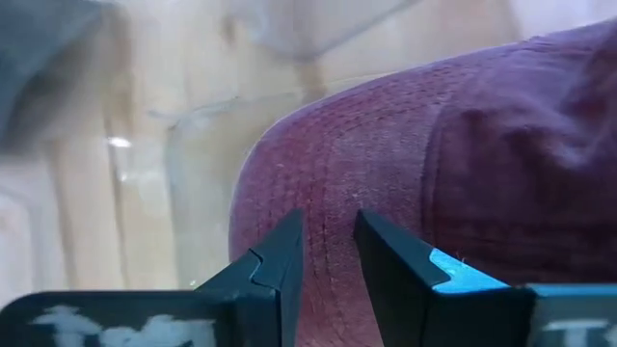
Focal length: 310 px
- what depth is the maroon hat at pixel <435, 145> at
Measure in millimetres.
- about 113 mm
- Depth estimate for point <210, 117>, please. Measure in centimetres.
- about 17.1 cm
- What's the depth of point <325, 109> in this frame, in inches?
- about 5.2 in
